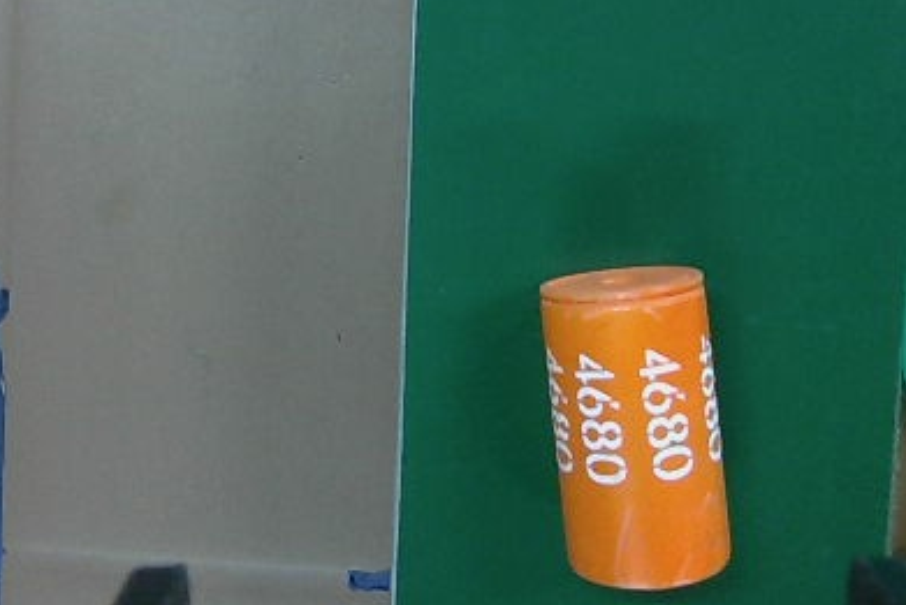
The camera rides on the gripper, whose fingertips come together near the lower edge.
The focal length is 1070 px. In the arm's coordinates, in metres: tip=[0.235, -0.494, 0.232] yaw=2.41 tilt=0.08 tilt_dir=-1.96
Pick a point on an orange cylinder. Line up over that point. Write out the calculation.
Orange cylinder: at (631, 374)
Spot straight below the gripper: (491, 386)
Gap right in the image ≈ 0.038 m
Gap up in the image ≈ 0.009 m
Image right, in the arm's axes = (cos(yaw), sin(yaw)) = (cos(2.41), sin(2.41)) = (-0.744, 0.668)
Image up, in the arm's axes = (-sin(yaw), cos(yaw)) = (-0.668, -0.744)
Move = gap right × image right + gap up × image up = 0.038 × (-0.744, 0.668) + 0.009 × (-0.668, -0.744) = (-0.034, 0.019) m
Target = tip + move = (0.235, -0.494) + (-0.034, 0.019) = (0.201, -0.475) m
Length of the move = √((-0.034)² + 0.019²) = 0.039 m
Lined up to begin with (within 0.02 m)? 0.039 ≥ 0.02, so no
